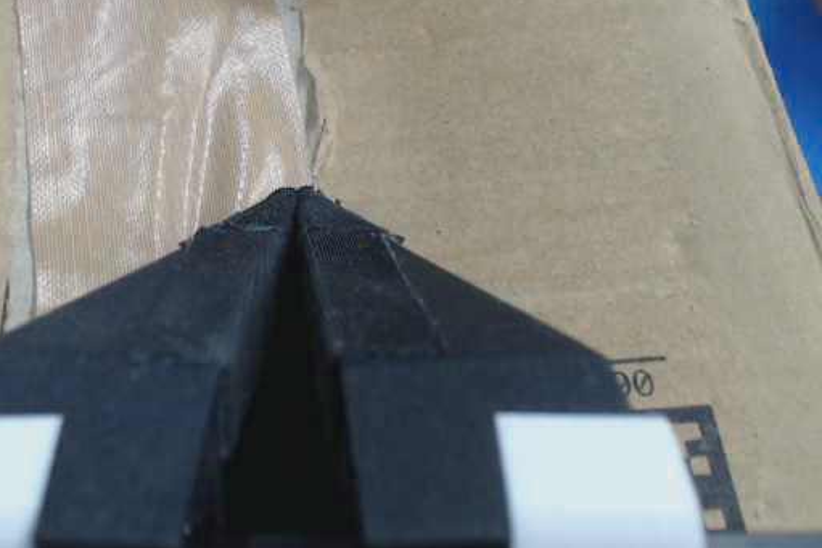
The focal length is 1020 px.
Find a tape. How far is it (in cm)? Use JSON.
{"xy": [156, 106], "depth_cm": 15.3}
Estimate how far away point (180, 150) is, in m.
0.15
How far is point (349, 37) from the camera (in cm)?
16.0
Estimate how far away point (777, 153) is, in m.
0.15
